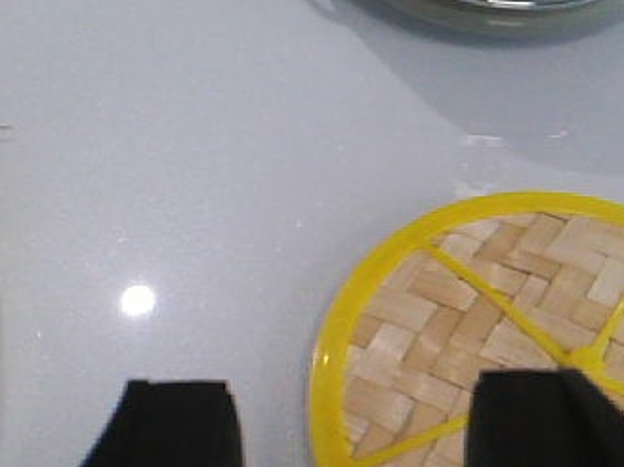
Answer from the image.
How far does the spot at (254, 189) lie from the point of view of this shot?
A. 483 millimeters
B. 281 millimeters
A.
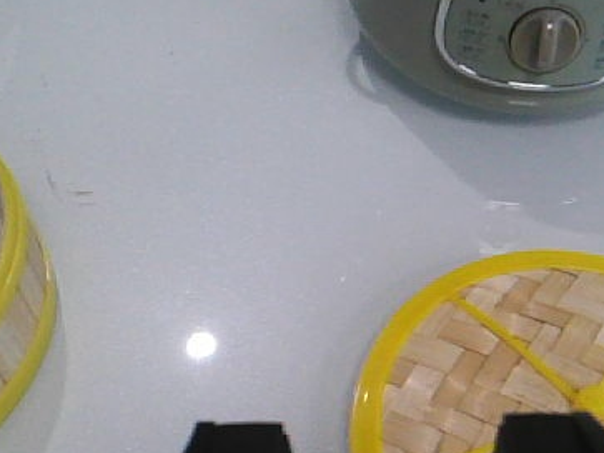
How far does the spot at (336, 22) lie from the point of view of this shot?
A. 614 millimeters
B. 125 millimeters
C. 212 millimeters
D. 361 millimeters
A.
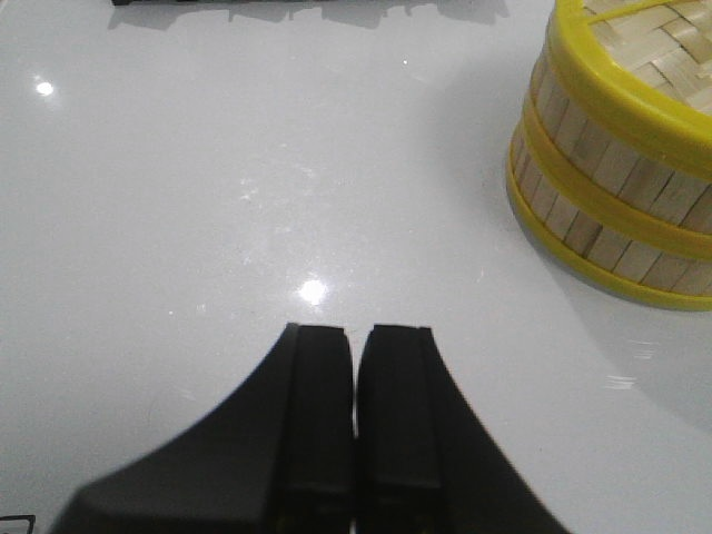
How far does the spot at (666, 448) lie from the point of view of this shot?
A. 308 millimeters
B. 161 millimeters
A.
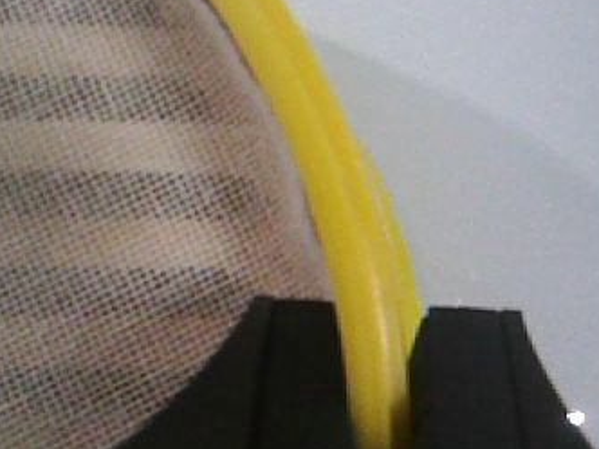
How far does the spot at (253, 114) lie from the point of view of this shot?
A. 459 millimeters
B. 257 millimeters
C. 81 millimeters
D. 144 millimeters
D.
